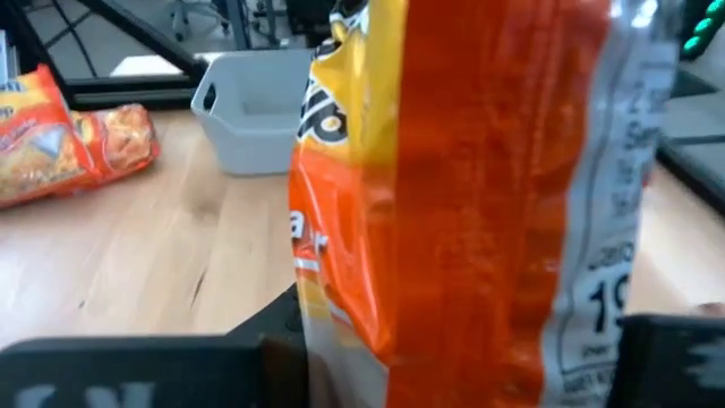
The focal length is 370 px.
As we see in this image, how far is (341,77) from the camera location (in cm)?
7.0

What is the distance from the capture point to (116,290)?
29.3 centimetres

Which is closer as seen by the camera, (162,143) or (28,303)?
(28,303)

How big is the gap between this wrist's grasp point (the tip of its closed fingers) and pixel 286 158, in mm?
290

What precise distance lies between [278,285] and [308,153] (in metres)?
0.247

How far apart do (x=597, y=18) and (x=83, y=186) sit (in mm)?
449

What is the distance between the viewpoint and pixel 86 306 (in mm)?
283

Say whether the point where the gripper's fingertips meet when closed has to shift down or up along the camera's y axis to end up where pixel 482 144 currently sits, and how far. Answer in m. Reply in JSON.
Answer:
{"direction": "up", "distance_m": 0.027}

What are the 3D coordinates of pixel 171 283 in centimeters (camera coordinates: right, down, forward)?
(-15.5, 6.6, 29.8)

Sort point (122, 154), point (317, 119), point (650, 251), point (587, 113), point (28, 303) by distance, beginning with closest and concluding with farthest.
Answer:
point (587, 113), point (317, 119), point (28, 303), point (650, 251), point (122, 154)

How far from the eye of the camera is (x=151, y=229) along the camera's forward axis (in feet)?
1.117

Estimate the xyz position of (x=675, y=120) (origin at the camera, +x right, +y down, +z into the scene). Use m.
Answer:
(1.717, -0.451, 1.999)

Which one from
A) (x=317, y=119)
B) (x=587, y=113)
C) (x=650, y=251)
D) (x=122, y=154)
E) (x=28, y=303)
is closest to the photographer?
(x=587, y=113)

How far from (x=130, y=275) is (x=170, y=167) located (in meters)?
0.146

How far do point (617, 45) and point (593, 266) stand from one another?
0.030 m

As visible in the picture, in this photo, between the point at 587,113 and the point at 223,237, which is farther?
the point at 223,237

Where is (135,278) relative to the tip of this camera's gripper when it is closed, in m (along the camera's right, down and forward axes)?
(-0.198, 0.043, 0.193)

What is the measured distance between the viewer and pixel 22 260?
0.316 meters

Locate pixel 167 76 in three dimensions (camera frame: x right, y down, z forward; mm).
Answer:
(-281, -183, 528)

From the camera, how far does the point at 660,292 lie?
11.44 inches

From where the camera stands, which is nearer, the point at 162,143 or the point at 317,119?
the point at 317,119

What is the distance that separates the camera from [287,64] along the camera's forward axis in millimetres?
440

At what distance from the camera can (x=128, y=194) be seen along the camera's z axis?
0.375 metres

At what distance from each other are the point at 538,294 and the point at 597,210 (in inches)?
0.57

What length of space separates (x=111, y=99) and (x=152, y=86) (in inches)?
2.11

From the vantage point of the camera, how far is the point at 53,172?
0.343m

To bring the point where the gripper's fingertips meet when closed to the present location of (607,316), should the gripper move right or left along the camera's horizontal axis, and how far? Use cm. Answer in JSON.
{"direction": "right", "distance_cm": 2.5}
